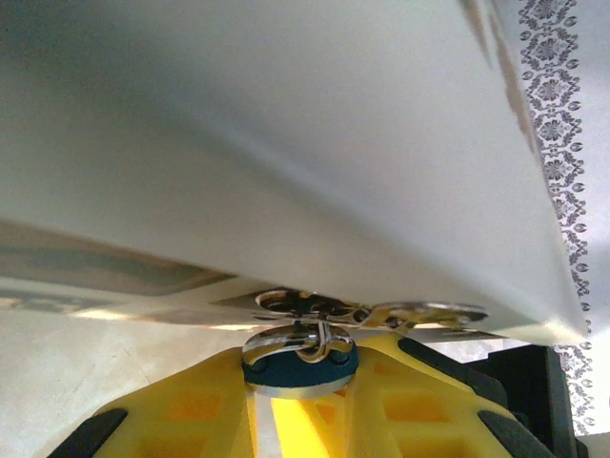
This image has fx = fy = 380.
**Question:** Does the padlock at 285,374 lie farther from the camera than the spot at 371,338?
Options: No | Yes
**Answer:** No

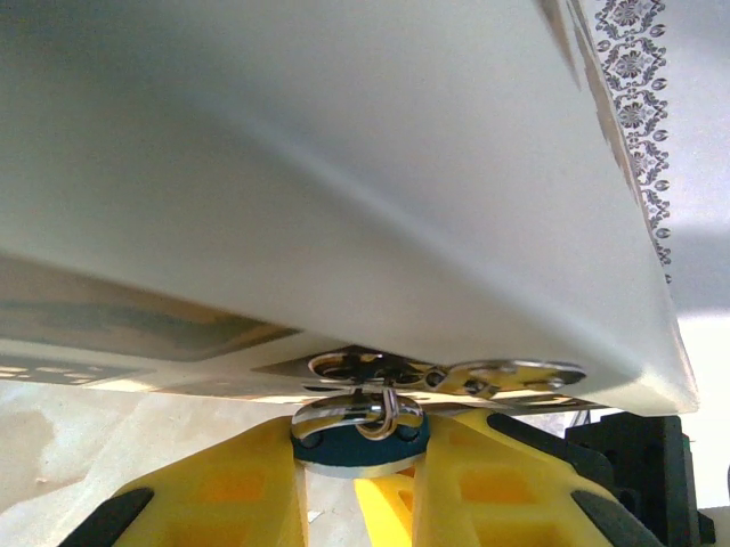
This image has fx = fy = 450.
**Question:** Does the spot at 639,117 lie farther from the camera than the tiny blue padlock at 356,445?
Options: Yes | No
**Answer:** Yes

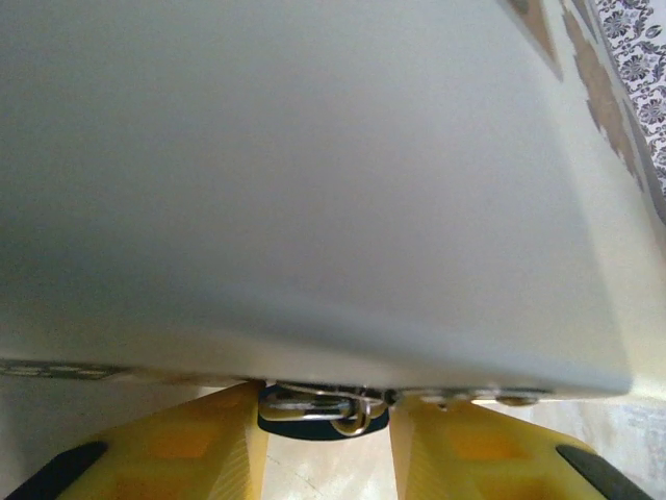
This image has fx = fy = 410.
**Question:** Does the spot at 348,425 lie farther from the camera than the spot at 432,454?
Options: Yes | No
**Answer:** Yes

